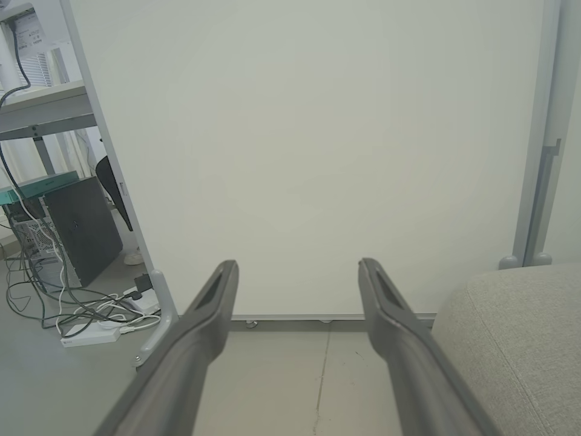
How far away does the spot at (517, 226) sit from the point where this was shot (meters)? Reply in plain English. The spot at (517, 226) sits about 0.657m away.
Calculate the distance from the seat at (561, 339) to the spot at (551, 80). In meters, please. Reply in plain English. It's about 0.518m.
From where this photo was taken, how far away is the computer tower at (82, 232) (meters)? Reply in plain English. Close to 1.400m.
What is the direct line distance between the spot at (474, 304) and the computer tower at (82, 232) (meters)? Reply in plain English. Close to 1.589m.
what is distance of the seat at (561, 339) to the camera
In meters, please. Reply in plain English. 0.293m or so.
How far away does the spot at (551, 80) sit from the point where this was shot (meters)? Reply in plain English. 0.549m from the camera.
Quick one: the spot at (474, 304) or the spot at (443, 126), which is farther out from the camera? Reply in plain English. The spot at (443, 126), I'd say.
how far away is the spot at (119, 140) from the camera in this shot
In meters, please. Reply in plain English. Approximately 0.729m.
